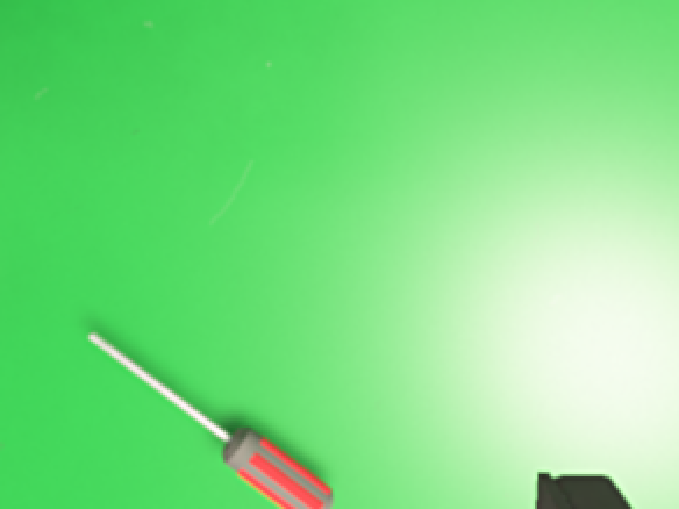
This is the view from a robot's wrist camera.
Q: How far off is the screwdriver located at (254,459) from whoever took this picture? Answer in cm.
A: 40.5 centimetres
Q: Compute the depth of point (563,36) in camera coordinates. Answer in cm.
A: 38.5 centimetres
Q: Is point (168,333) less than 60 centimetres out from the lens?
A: yes
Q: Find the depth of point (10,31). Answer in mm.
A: 384 millimetres
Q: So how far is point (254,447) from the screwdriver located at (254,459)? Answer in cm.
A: 0.5 centimetres
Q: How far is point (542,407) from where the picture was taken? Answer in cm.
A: 42.1 centimetres
